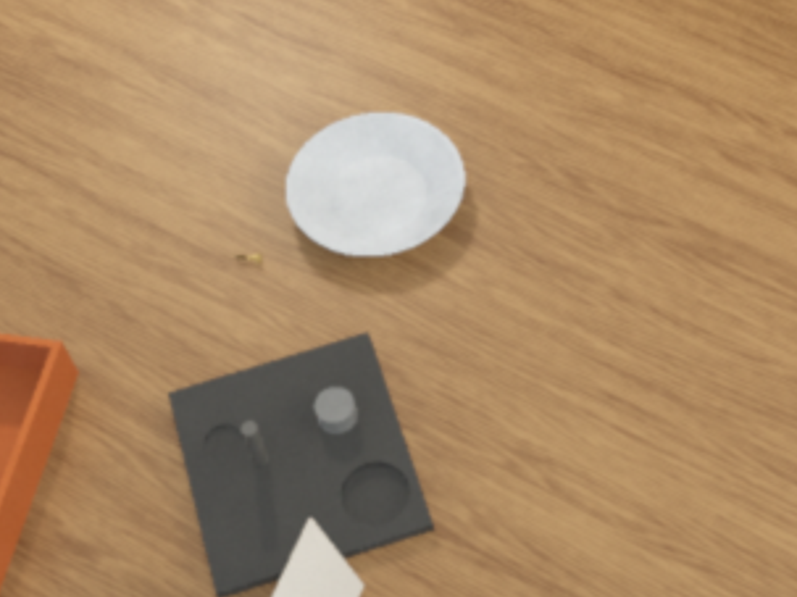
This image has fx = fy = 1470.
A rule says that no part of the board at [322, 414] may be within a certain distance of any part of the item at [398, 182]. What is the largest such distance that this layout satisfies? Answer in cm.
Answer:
6 cm
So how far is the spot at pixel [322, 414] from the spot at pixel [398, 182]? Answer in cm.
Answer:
23 cm
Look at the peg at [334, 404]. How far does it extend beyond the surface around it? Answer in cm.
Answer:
2 cm
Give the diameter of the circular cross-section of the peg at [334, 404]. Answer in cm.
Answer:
3 cm
